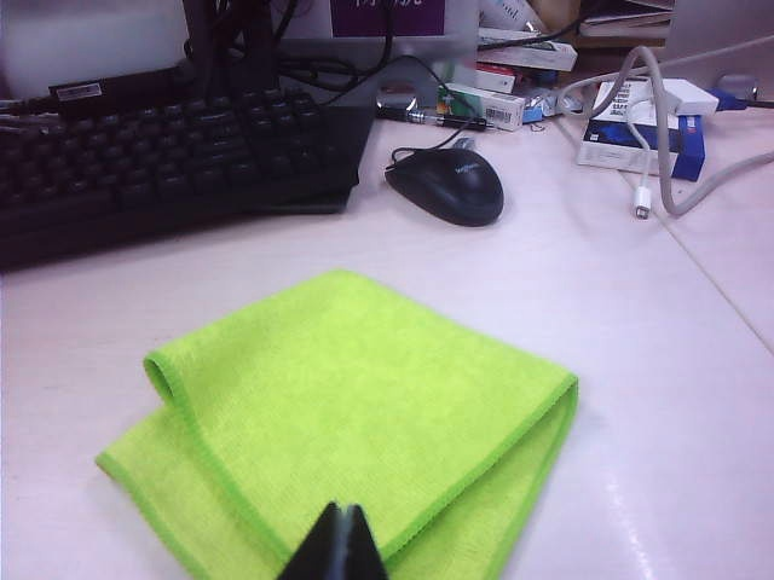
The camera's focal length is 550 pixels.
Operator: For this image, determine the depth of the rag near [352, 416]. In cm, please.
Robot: 24.5 cm
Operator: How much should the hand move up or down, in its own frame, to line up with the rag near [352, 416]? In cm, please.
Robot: 8.9 cm down
